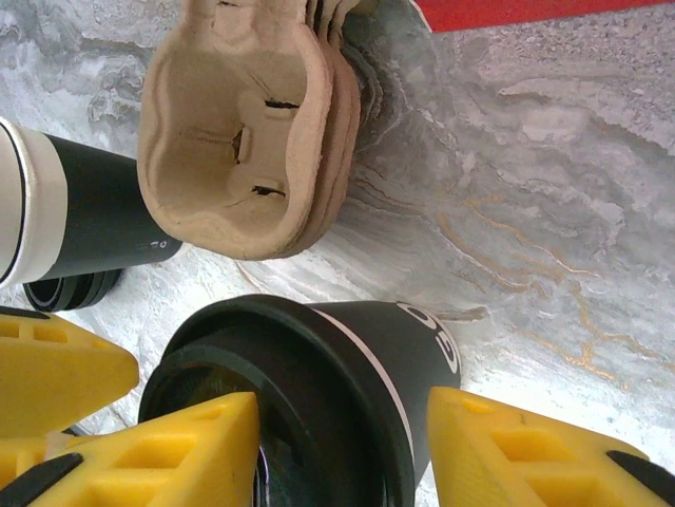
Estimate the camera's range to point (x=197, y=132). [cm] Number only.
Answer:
21
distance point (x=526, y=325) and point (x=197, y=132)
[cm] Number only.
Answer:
18
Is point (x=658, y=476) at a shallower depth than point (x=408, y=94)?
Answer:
Yes
